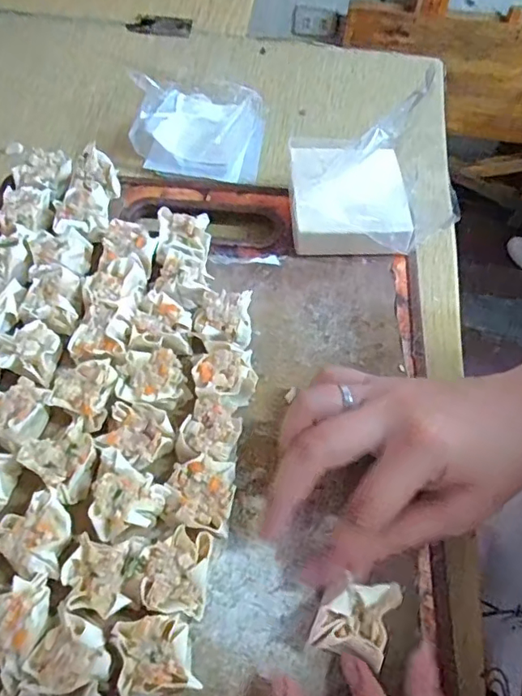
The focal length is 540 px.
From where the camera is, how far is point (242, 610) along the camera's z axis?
0.257 meters

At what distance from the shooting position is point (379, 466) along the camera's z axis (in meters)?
0.236

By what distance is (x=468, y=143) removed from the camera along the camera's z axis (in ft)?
5.353

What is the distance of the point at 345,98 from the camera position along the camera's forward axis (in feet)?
1.579

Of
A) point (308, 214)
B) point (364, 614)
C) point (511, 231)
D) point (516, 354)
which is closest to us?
point (364, 614)

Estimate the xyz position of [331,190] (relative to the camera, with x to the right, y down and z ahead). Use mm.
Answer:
(48, -106, 361)

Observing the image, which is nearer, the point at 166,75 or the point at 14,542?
the point at 14,542

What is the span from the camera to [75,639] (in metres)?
0.229

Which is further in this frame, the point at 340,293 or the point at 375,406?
the point at 340,293

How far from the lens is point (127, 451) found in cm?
27.5

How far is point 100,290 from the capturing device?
323 mm

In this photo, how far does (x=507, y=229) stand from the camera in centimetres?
180.2

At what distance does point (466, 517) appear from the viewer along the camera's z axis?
249 millimetres

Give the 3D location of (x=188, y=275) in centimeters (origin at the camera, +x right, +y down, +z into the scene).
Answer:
(-4.5, -4.5, 33.2)

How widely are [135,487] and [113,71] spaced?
1.298ft

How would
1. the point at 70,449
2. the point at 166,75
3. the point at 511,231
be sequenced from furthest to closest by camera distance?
the point at 511,231 > the point at 166,75 > the point at 70,449

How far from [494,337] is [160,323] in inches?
58.70

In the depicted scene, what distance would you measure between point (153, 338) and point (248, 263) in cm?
9.2

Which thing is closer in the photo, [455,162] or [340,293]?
[340,293]

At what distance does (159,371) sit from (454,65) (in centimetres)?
149.4

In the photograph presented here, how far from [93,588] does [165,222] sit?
22.2 centimetres

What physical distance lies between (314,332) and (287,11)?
143.8 centimetres

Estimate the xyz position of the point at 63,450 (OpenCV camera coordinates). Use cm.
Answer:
(-10.0, 5.2, 27.4)
